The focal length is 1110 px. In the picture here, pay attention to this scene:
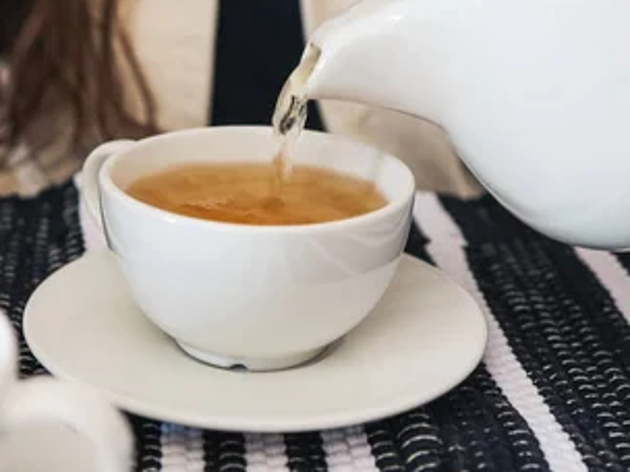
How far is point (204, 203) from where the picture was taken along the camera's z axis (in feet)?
1.73

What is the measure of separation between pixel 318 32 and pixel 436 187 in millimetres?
593

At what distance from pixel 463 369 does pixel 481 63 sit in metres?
0.13

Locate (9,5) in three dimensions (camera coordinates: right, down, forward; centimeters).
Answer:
(-30, -23, 106)

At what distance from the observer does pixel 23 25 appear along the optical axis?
1.03 metres

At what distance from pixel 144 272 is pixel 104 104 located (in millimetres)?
567

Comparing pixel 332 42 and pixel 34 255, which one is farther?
pixel 34 255

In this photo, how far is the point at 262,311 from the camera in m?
0.46

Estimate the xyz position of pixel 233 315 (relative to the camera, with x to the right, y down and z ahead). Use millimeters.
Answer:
(-34, 33, 465)

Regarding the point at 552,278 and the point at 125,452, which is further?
the point at 552,278

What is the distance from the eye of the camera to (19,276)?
60 cm

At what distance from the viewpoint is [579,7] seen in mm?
449

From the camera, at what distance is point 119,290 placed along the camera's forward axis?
22.1 inches

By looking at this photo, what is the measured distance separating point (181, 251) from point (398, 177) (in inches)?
4.9

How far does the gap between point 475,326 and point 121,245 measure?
0.17m

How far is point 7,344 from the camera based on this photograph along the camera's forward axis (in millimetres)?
338

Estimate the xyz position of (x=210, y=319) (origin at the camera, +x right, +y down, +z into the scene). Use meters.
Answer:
(-0.04, 0.04, 0.47)

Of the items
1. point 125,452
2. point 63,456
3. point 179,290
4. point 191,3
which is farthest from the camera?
point 191,3

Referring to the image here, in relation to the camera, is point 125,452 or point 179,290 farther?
point 179,290

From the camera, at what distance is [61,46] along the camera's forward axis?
1.01 m

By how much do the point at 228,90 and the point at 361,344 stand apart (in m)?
0.62

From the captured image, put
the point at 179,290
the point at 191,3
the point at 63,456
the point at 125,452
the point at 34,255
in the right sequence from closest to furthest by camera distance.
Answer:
the point at 125,452 < the point at 63,456 < the point at 179,290 < the point at 34,255 < the point at 191,3

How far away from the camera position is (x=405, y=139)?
107cm
